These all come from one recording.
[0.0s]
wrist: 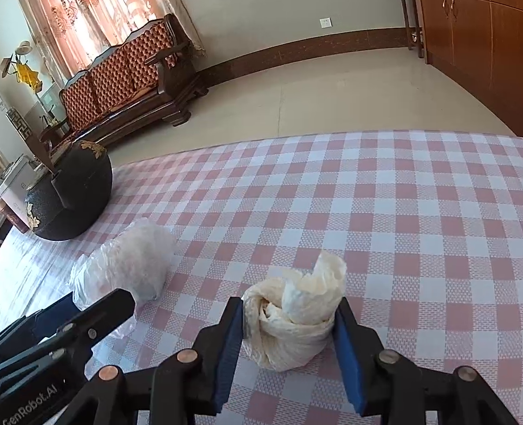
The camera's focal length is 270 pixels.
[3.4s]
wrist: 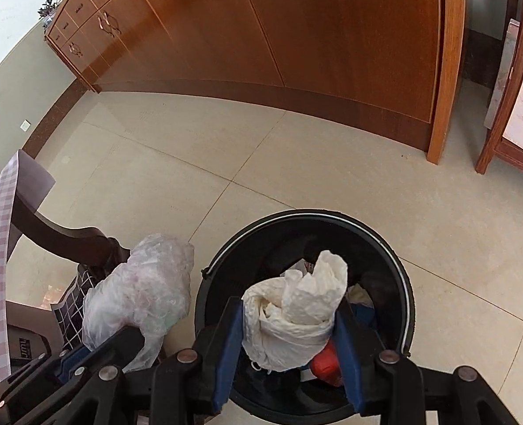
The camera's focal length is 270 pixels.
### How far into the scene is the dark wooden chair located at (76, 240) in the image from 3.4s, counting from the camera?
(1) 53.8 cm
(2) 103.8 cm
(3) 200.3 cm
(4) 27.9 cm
1

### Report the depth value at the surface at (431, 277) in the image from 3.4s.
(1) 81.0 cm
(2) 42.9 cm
2

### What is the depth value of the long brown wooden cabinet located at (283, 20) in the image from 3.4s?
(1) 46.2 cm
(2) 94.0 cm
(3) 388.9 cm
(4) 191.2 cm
1

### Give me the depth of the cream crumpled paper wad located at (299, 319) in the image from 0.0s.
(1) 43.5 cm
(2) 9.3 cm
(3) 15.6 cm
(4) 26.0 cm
2

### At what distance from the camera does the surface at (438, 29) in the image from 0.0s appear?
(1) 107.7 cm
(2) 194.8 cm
1

